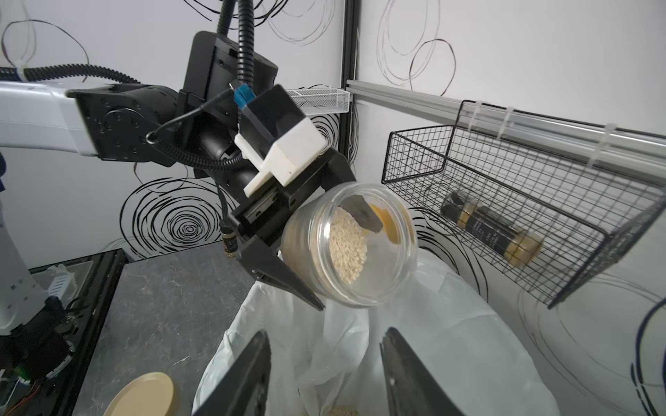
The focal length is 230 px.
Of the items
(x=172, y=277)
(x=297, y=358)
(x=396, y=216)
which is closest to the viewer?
(x=396, y=216)

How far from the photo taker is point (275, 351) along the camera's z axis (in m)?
0.26

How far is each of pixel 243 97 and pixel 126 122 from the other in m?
0.15

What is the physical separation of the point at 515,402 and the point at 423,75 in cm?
53.3

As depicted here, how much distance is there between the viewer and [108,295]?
0.57m

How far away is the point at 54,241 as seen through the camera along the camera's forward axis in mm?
616

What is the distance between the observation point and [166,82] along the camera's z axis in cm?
56.1

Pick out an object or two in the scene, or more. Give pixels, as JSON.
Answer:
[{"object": "uncapped jar", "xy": [381, 274]}]

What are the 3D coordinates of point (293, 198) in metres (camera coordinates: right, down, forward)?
(-0.029, -0.008, 0.210)

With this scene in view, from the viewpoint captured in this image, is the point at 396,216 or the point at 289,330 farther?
the point at 289,330

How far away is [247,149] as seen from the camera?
0.509 ft

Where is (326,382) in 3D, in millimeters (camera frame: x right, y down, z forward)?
(1, 249, 354)

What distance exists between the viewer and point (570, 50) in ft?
1.00

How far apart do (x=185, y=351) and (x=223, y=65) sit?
50.7 centimetres

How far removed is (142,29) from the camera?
505 mm

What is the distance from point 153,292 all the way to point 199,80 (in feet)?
1.88

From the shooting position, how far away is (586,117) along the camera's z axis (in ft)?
0.99
